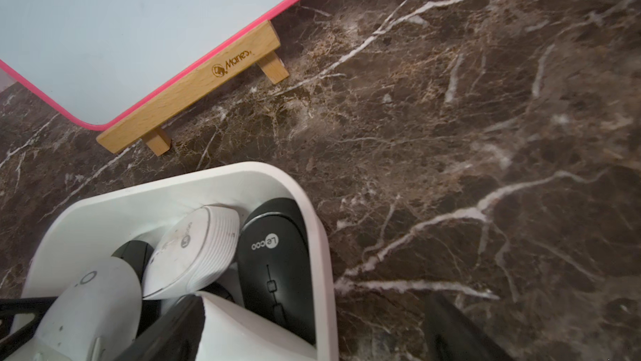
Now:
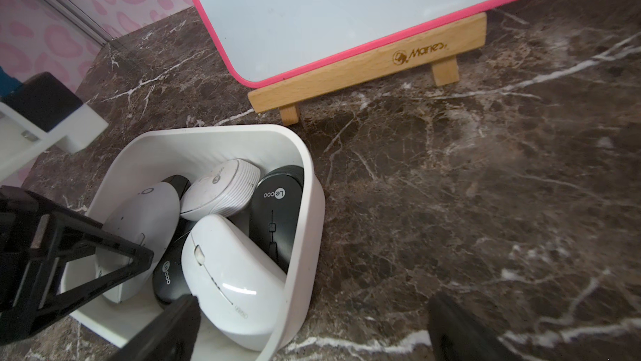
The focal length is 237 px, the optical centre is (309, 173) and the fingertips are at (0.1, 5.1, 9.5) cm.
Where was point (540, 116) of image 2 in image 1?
[347, 89]
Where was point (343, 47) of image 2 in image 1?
[172, 73]
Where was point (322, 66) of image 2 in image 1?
[157, 94]
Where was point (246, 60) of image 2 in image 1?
[84, 106]
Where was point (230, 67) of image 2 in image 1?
[70, 116]
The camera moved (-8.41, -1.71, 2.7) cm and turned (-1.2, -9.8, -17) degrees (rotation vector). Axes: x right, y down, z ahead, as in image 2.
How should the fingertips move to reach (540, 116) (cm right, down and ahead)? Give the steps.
Same point in image 1: (347, 89)
Lens distortion: small
Without the rotation = (347, 89) rotated by (1.2, 9.8, 17) degrees = (416, 101)
Disparity in x = 416 − 540 = -124 px
Pixels from centre = 416 − 309 = 107 px
Depth = (focal length × move right − pixels from centre × move ahead) ÷ disparity = (237 × (-8.41) − 107 × 2.7) ÷ (-124) = (-1993.17 − 288.9) ÷ (-124) = -2282.07 ÷ (-124) = 18.4 cm
Right of the camera ≈ 18.1 cm
Down from the camera ≈ -4.1 cm
From the fingertips = (right, down, depth) − fingertips = (18.1, -4.1, 18.4) − (0.1, 5.1, 9.5) = (18.0, -9.2, 8.9) cm
Would closing now pinch that exact spot? no
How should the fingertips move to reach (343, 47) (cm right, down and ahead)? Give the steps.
Same point in image 1: (172, 73)
Lens distortion: small
Without the rotation = (172, 73) rotated by (1.2, 9.8, 17) degrees = (253, 46)
Disparity in x = 253 − 343 = -90 px
Pixels from centre = 253 − 309 = -56 px
Depth = (focal length × move right − pixels from centre × move ahead) ÷ disparity = (237 × (-8.41) − (-56) × 2.7) ÷ (-90) = (-1993.17 − (-151.2)) ÷ (-90) = -1841.97 ÷ (-90) = 20.5 cm
Right of the camera ≈ 3.0 cm
Down from the camera ≈ -10.1 cm
From the fingertips = (right, down, depth) − fingertips = (3.0, -10.1, 20.5) − (0.1, 5.1, 9.5) = (2.9, -15.2, 11.0) cm
Would closing now pinch that exact spot? no
